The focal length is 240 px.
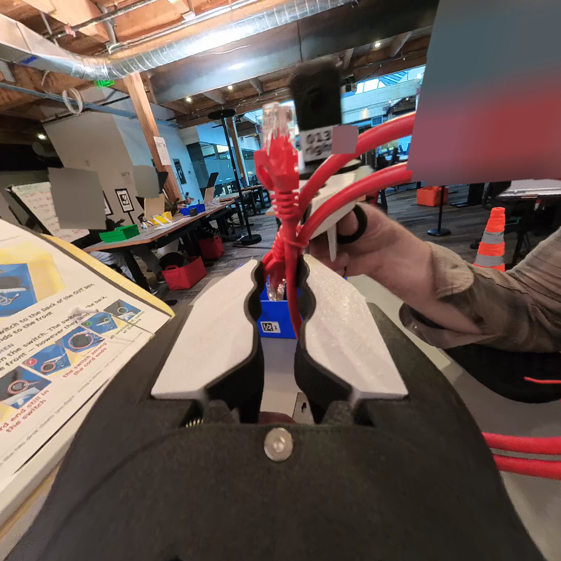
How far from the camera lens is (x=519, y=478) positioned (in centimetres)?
24.4

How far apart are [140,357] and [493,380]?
0.44 m

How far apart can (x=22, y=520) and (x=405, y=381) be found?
1.642ft

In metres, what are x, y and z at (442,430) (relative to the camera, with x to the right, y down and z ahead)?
(0.038, 0.035, 0.055)

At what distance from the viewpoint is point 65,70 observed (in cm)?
296.9

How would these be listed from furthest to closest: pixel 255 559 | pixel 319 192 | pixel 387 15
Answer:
pixel 387 15, pixel 319 192, pixel 255 559

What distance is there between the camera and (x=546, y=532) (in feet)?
0.69

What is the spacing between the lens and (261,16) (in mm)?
2826

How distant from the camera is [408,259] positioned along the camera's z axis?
268 mm

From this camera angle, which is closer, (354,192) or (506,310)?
(354,192)

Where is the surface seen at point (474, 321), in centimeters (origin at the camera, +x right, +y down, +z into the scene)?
(24.9, 5.2, 30.4)

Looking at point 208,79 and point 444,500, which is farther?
point 208,79

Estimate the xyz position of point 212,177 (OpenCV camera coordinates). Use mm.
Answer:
(-1003, -1525, 3473)

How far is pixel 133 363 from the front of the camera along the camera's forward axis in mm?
70

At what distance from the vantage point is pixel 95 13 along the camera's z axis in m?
3.10

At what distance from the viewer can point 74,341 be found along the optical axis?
9.59 inches

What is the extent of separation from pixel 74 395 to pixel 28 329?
3.32 inches

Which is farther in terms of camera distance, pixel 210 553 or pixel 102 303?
pixel 102 303

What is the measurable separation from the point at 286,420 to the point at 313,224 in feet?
1.05

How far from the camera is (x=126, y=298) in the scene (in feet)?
1.02

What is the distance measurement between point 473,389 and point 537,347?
100 mm

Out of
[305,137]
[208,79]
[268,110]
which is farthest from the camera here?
[208,79]

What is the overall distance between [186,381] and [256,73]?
15.642 ft
